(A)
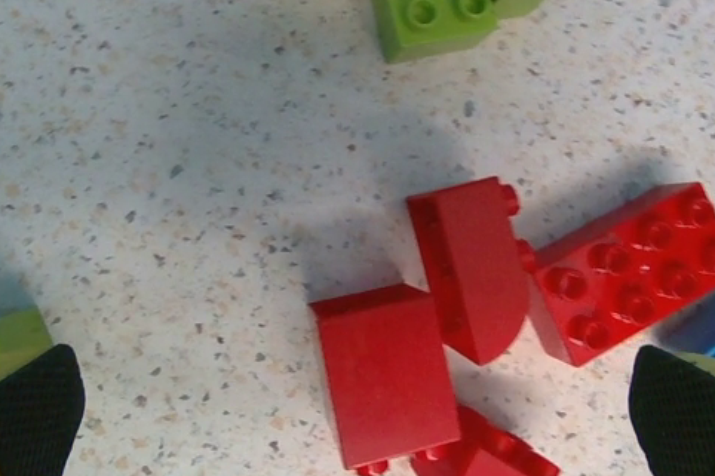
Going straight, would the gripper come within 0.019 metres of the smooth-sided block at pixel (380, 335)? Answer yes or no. no
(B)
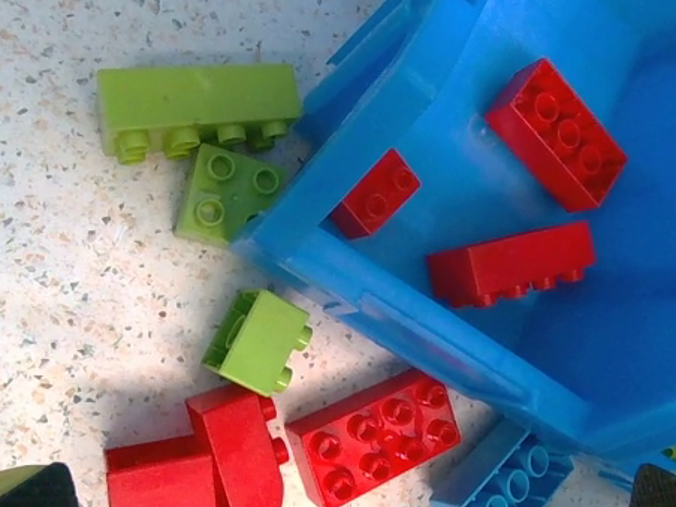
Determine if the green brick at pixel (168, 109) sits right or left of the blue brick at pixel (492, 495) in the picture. left
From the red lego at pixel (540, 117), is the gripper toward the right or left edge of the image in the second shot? left
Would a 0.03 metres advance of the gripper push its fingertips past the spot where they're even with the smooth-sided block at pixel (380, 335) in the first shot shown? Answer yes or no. no
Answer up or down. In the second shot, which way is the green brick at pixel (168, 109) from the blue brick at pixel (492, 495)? up
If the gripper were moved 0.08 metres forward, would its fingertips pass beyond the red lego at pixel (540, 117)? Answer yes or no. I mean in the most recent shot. no
